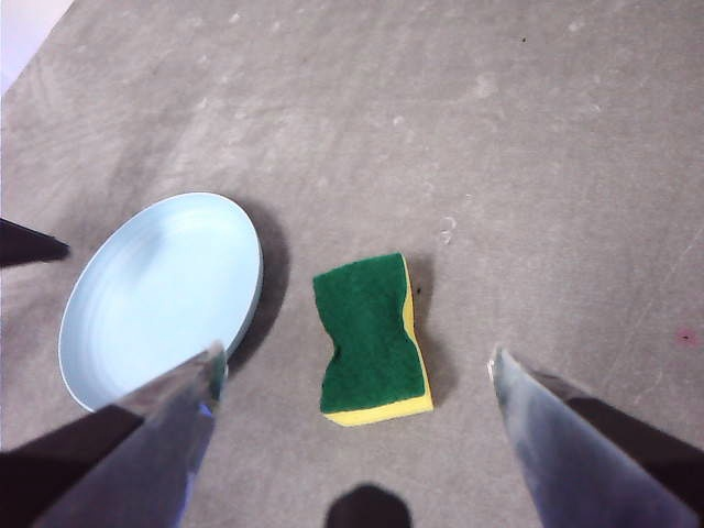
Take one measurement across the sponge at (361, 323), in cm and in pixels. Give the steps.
Real size: about 10.3 cm
Opposite edges: (350, 263), (379, 421)
Apparent size = sqrt((379 - 350)^2 + (421 - 263)^2) = 161 px
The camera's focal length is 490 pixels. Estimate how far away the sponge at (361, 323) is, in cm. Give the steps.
Depth = focal length * real size / apparent size = 490 * 10.3 / 161 = 31.3 cm
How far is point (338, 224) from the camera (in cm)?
40.5
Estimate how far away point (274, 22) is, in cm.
58.6
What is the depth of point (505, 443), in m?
0.283
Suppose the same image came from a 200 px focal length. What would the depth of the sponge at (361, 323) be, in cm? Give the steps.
Depth = focal length * real size / apparent size = 200 * 10.3 / 161 = 12.8 cm
